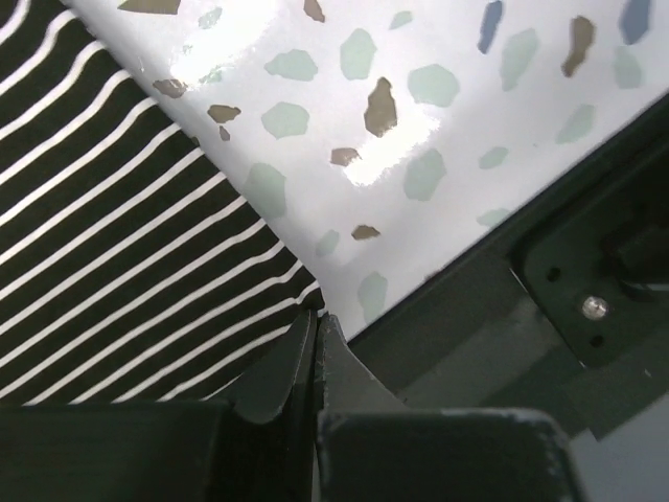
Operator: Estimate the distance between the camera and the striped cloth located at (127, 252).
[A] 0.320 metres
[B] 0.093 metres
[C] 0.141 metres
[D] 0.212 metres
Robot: C
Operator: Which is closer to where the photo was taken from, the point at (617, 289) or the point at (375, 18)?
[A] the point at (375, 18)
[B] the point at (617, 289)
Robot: A
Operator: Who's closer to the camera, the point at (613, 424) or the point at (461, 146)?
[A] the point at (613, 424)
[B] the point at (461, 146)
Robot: B
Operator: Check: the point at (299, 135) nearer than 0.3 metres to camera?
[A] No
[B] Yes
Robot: B
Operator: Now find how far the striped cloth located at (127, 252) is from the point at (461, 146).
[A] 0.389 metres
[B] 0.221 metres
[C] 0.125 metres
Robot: C
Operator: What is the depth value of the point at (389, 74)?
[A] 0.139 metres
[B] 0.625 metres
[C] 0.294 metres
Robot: A
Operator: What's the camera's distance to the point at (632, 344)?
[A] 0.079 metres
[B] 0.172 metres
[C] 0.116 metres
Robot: B
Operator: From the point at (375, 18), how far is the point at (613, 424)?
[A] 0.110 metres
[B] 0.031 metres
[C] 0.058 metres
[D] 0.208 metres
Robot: D
